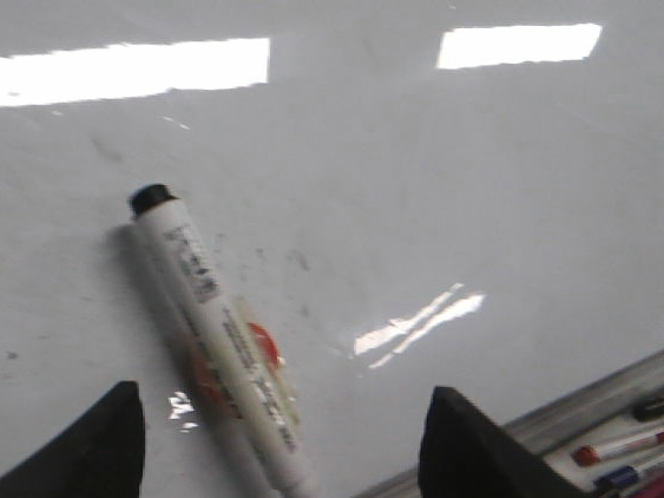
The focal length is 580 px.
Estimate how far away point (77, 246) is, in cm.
19.0
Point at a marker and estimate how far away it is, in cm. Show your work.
Position in the image: (181, 260)
Edge pixels: (216, 376), (260, 353)
Size in pixels = sqrt((260 - 216)^2 + (376 - 353)^2) = 50 px
Actual size: about 1.6 cm
Depth = focal length * actual size / size in pixels = 580 * 1.6 / 50 = 18.6 cm
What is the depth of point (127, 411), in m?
0.10
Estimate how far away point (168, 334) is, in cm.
19.9
